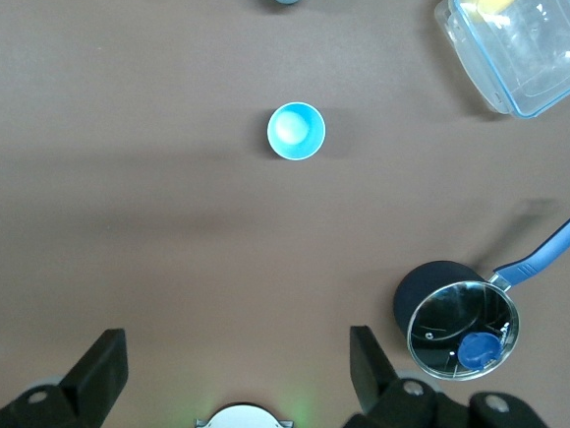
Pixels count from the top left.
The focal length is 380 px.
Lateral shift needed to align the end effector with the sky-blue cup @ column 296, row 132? right by 6.2 cm
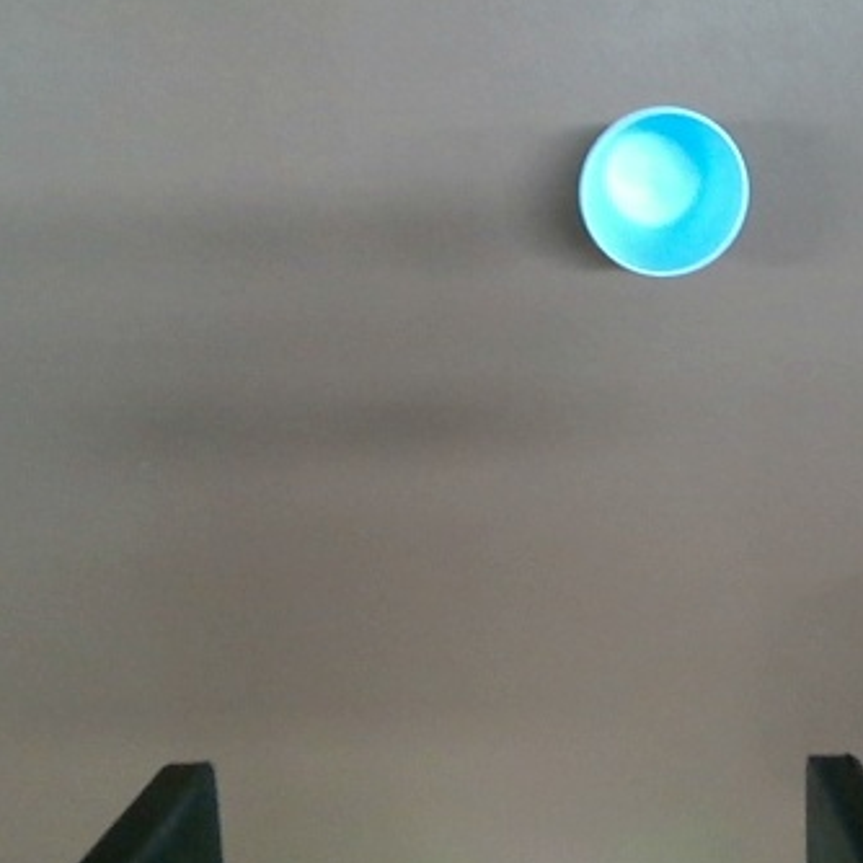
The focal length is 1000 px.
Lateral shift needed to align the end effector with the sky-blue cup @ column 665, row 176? right by 5.8 cm
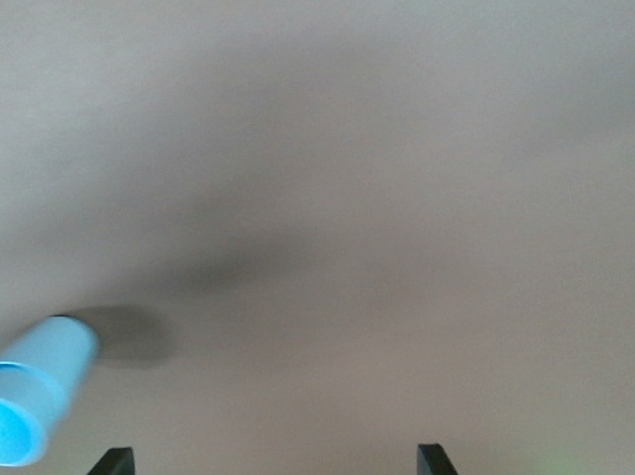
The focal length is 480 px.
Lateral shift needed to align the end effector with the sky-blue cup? left by 25.5 cm
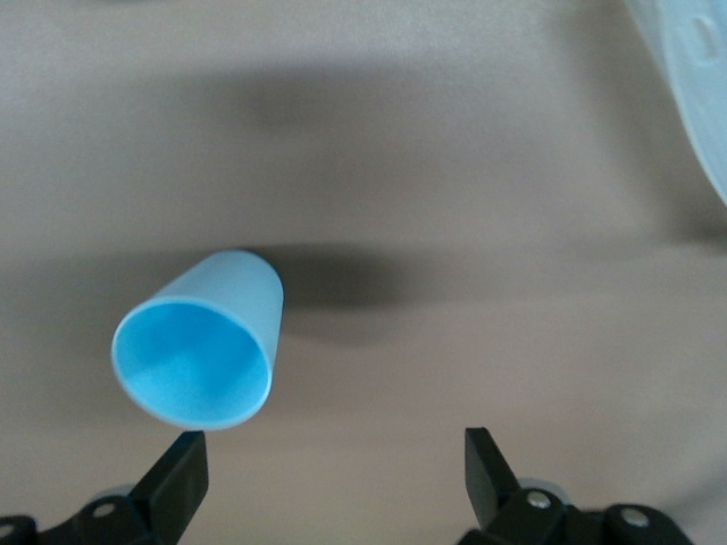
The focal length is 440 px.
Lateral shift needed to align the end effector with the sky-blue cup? left by 8.8 cm
